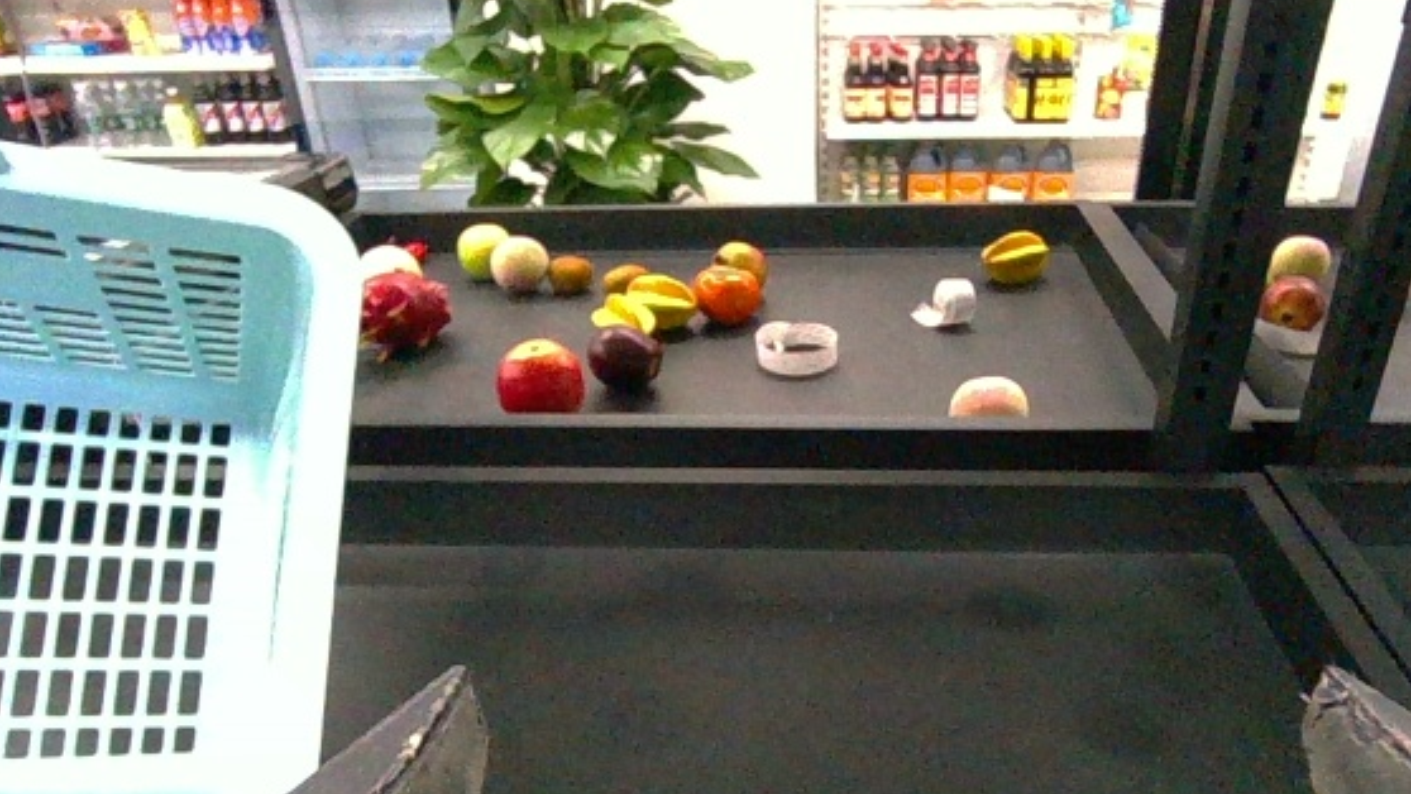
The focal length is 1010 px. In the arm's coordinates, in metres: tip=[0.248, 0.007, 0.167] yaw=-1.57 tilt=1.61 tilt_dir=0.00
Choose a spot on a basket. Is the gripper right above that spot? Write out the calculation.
Basket: pixel (168, 314)
Where the gripper would land: below the picture
Gap right in the picture ≈ -0.273 m
Gap up in the picture ≈ 0.322 m
Picture right, in the arm's axes = (cos(yaw), sin(yaw)) = (cos(-1.57), sin(-1.57)) = (0.001, -1.000)
Picture up, in the arm's axes = (-sin(yaw), cos(yaw)) = (1.000, 0.001)
Move = gap right · picture right + gap up · picture up = -0.273 · (0.001, -1.000) + 0.322 · (1.000, 0.001) = (0.322, 0.273) m
New position = tip + move = (0.248, 0.007) + (0.322, 0.273) = (0.570, 0.280) m
Distance to move = √(0.322² + 0.273²) = 0.422 m
Lined up (within 0.02 m)? 0.422 ≥ 0.02, so no
